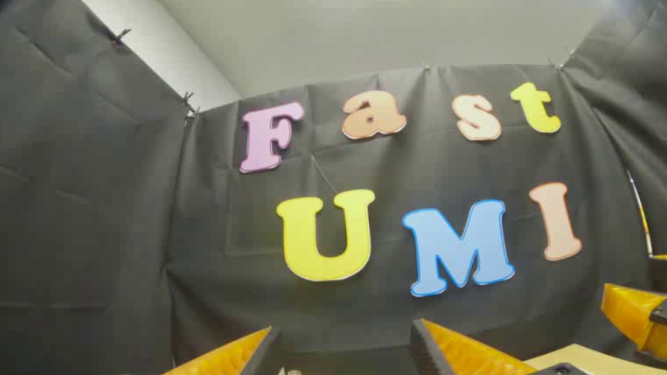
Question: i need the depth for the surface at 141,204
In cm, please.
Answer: ~92.0 centimetres.

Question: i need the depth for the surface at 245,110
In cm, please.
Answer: ~132.5 centimetres.

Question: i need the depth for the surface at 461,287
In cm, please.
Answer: ~77.9 centimetres.

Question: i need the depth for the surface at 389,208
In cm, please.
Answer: ~94.2 centimetres.

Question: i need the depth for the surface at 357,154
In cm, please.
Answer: ~106.1 centimetres.

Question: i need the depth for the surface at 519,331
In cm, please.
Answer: ~65.0 centimetres.

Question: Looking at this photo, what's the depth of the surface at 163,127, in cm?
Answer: ~119.0 centimetres.

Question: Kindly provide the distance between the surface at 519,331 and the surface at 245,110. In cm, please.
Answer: ~159.3 centimetres.

